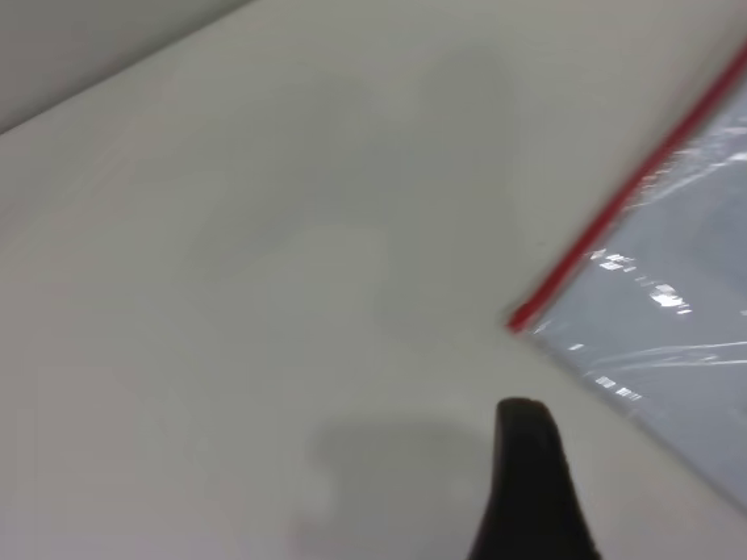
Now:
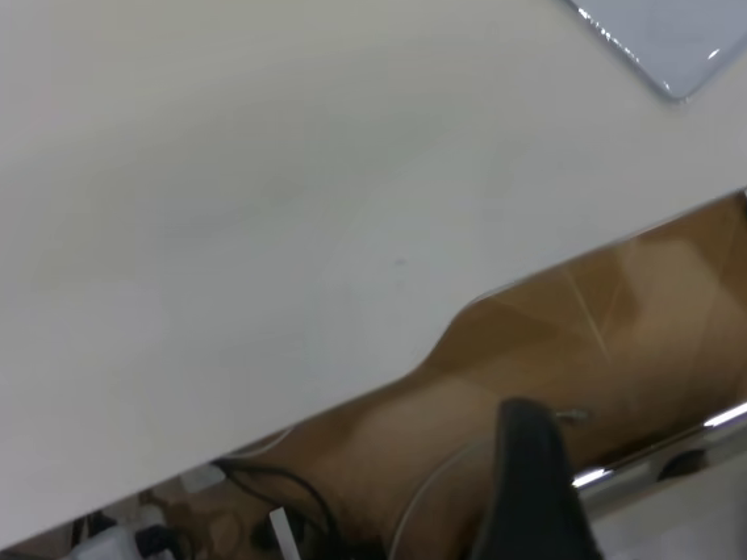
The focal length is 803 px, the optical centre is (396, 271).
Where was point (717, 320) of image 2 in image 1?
out of view
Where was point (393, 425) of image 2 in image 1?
out of view
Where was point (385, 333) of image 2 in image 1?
out of view
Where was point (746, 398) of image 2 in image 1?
out of view
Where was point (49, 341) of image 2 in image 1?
out of view
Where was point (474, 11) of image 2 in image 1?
[591, 491]
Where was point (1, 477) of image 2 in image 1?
out of view
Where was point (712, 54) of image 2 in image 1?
out of view
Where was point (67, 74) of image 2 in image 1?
out of view
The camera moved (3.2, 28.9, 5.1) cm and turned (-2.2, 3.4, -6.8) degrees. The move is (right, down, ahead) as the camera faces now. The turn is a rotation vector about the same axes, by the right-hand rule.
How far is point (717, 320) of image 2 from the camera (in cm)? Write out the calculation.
Match in image 1: out of view, so can't triangulate
Estimated depth ~ 131.2 cm
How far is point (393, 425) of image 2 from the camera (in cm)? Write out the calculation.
Match in image 1: out of view, so can't triangulate
Estimated depth ~ 124.3 cm
